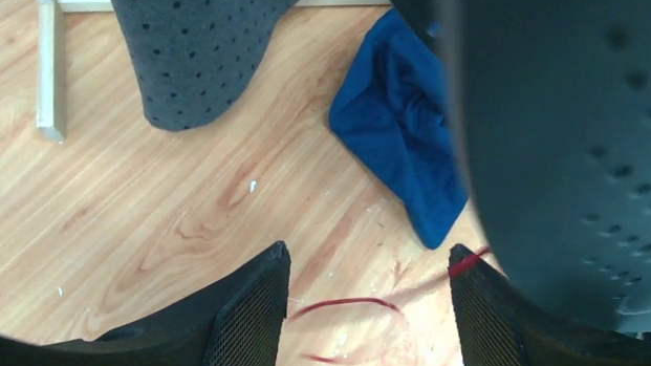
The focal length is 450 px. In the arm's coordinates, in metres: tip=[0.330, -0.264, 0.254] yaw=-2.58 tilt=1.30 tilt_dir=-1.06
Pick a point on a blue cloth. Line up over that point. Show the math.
Blue cloth: pixel (387, 111)
Going straight down, the gripper lands at: (313, 335)
Gap right in the image ≈ 0.056 m
Gap up in the image ≈ 0.211 m
Image right, in the arm's axes = (cos(yaw), sin(yaw)) = (cos(-2.58), sin(-2.58)) = (-0.846, -0.533)
Image up, in the arm's axes = (-sin(yaw), cos(yaw)) = (0.533, -0.846)
Move = gap right * image right + gap up * image up = 0.056 * (-0.846, -0.533) + 0.211 * (0.533, -0.846) = (0.065, -0.208) m
New position = tip + move = (0.330, -0.264) + (0.065, -0.208) = (0.395, -0.472) m
Length of the move = sqrt(0.065^2 + (-0.208)^2) = 0.218 m
Already lined up (within 0.02 m)? 0.218 >= 0.02, so no
